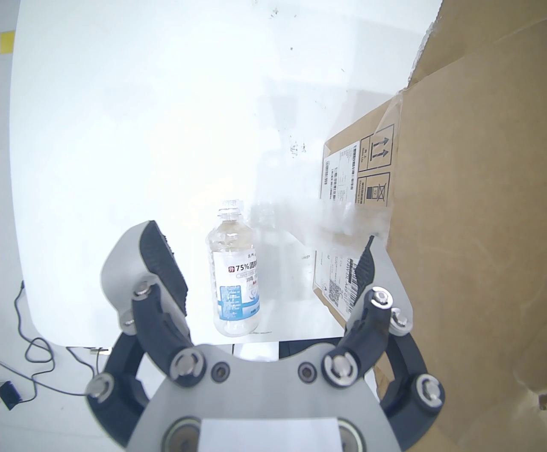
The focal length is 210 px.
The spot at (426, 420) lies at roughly 5.5 centimeters from the camera.
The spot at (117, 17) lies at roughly 24.4 centimeters from the camera.
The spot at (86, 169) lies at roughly 26.7 centimeters from the camera.
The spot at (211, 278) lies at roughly 27.2 centimeters from the camera.
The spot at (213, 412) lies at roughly 4.9 centimeters from the camera.
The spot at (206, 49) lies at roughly 26.6 centimeters from the camera.
